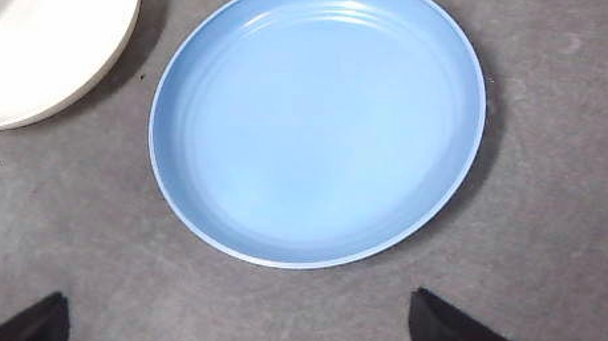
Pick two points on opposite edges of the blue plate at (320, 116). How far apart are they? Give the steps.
True span ≈ 19.8 cm
Edges: (154, 174), (480, 65)
Apparent span = √((480 - 154)² + (174 - 65)²) = 344 px
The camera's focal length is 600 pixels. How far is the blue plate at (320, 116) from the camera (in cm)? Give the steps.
Depth = focal length × true span / apparent span = 600 × 19.8 / 344 = 34.5 cm
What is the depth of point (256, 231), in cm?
35.2
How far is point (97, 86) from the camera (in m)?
0.440
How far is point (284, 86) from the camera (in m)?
0.389
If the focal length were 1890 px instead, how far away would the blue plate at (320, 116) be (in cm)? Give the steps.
Depth = focal length × true span / apparent span = 1890 × 19.8 / 344 = 108.8 cm
